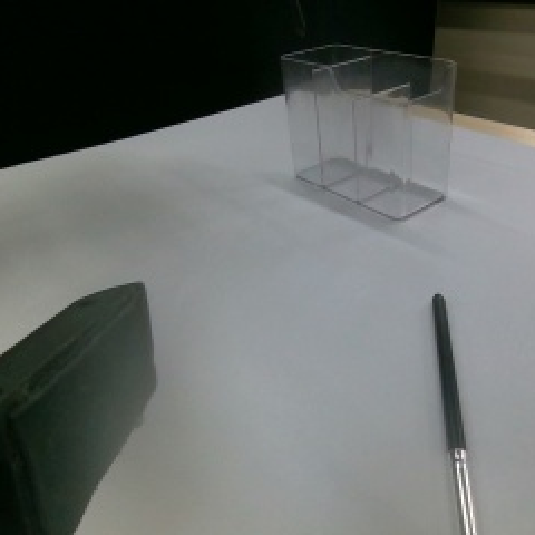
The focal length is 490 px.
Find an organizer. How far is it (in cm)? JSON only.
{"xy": [371, 96], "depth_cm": 31.6}
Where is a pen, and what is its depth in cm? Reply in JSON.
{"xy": [442, 339], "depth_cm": 24.1}
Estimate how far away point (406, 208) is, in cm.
34.9
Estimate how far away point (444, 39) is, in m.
1.58
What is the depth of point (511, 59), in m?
1.46
